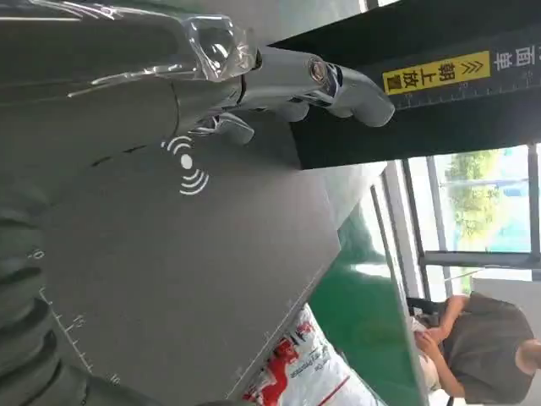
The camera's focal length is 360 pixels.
pixel (502, 18) camera range: 11.3 inches
pixel (525, 383) depth beyond pixel (47, 233): 50.0 inches
spatial distance pixel (496, 19) to pixel (47, 233): 14.6 inches
pixel (496, 19) z distance from camera: 11.4 inches
pixel (522, 300) distance from lens: 115.2 inches
3D distance between pixel (522, 300) and pixel (502, 18): 136.0 inches
